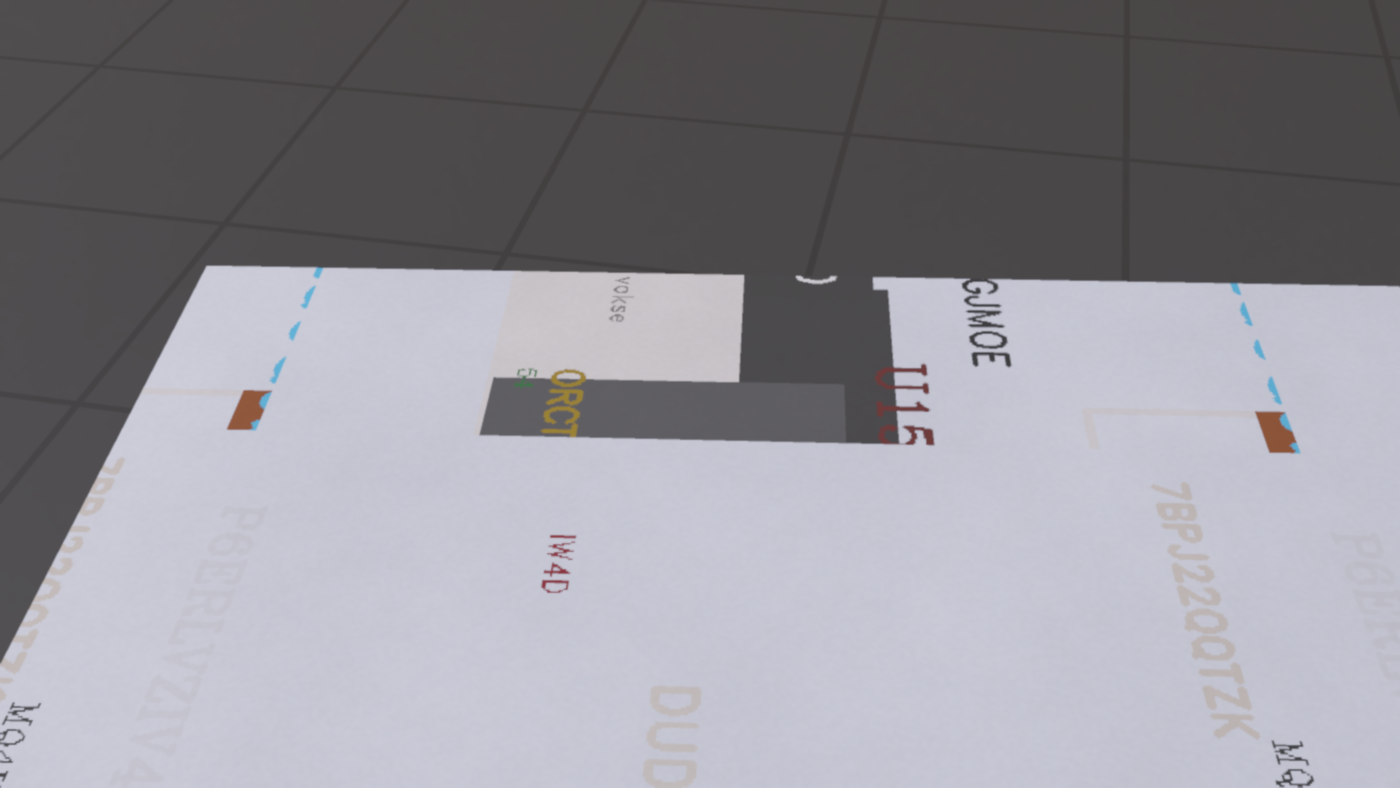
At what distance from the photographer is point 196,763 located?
176 mm

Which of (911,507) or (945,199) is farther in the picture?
(945,199)

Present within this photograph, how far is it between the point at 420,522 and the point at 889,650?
62 millimetres

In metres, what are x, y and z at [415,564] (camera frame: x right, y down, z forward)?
(-0.035, 0.021, 0.200)

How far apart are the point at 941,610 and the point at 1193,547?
3.4 centimetres

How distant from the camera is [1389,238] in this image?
279mm

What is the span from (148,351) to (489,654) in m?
0.101

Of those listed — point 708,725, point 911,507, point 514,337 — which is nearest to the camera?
point 708,725

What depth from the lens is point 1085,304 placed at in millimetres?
242

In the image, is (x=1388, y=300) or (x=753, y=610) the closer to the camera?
(x=753, y=610)

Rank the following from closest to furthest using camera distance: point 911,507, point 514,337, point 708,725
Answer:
point 708,725
point 911,507
point 514,337

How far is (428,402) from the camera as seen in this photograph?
8.86 inches

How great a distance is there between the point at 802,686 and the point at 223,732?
6.5cm

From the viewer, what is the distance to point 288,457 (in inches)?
8.51

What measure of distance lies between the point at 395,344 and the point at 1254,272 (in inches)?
5.62

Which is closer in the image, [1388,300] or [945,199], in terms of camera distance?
[1388,300]

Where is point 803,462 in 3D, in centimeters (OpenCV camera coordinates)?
(1.4, 0.9, 21.4)

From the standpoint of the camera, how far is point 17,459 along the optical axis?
0.237 metres

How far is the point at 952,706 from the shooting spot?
0.181 m

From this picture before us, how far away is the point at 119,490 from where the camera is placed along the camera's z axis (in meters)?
0.211

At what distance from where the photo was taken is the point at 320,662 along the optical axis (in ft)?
0.614

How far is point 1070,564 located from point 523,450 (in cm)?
7.3

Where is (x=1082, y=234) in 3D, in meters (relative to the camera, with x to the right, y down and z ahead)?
(0.067, -0.028, 0.281)
